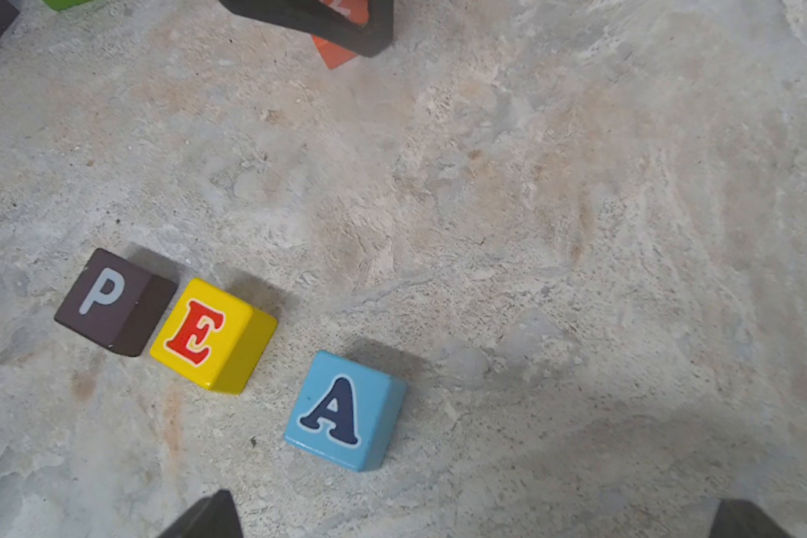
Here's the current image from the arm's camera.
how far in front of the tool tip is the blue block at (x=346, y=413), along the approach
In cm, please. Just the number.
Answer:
6.3
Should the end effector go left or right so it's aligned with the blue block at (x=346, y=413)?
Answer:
left
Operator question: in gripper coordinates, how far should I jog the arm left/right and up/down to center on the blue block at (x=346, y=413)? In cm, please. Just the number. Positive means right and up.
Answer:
[-4.2, -3.9]
